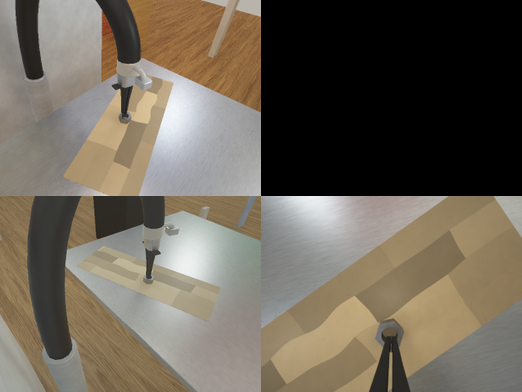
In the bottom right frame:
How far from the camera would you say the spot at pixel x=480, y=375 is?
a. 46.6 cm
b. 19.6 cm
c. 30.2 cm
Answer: b.
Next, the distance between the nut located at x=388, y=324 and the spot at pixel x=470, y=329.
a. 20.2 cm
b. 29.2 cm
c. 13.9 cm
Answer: c.
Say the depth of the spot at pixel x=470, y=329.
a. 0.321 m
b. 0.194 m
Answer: b.
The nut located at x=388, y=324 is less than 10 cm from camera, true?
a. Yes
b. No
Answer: b.
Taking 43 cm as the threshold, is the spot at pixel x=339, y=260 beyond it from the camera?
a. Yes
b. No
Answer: b.
